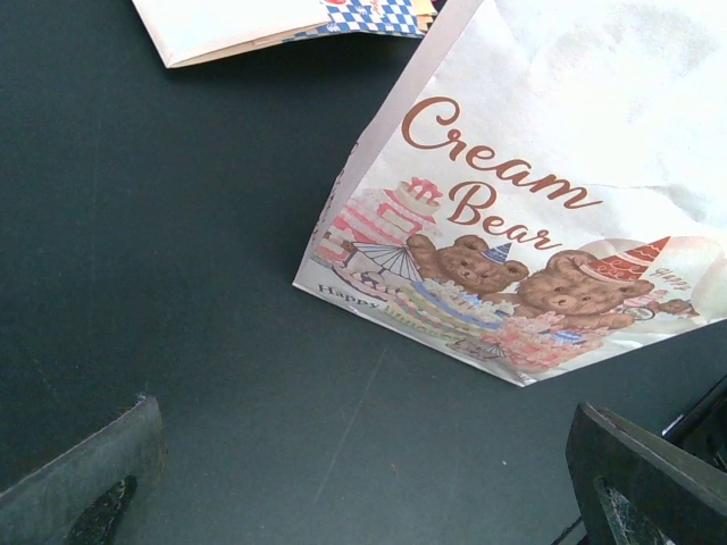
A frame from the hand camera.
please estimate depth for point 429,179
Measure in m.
0.199m from the camera.

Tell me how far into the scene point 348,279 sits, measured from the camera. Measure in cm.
Point 348,279 sits about 29.3cm away.

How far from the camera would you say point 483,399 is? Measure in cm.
That's 35.3cm.

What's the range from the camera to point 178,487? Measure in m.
Point 178,487 sits about 0.244m away.

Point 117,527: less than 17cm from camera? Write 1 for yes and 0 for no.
1

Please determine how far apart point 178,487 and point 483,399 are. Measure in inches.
That's roughly 8.9in.

